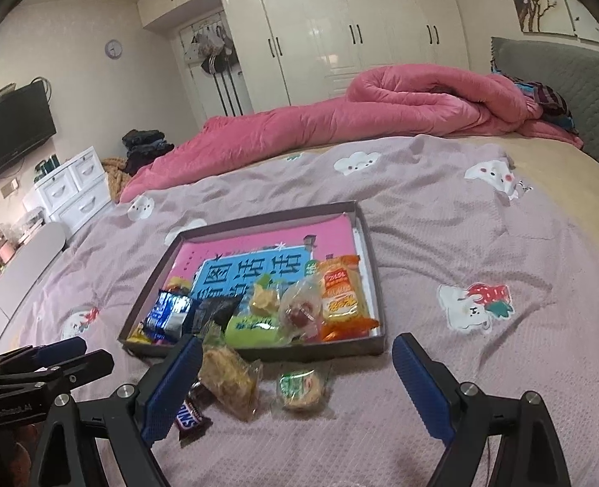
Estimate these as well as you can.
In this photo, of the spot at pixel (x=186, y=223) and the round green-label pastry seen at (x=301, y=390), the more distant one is the spot at pixel (x=186, y=223).
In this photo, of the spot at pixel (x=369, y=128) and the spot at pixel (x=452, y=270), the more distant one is the spot at pixel (x=369, y=128).
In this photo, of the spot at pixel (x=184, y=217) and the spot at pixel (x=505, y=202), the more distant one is the spot at pixel (x=184, y=217).
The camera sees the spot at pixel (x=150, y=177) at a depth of 743mm.
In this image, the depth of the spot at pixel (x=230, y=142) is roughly 767mm.
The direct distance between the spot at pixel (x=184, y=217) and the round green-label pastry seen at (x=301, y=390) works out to 439mm.
